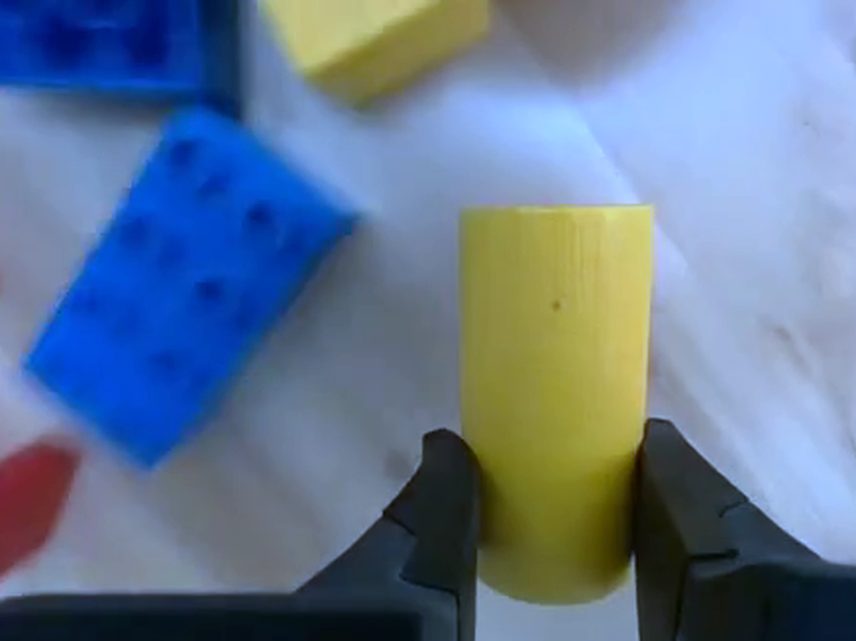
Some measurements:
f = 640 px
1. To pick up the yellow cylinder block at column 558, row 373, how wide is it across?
2.9 centimetres
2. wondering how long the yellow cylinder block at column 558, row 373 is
5.9 centimetres
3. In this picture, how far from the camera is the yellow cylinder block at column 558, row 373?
9.1 centimetres
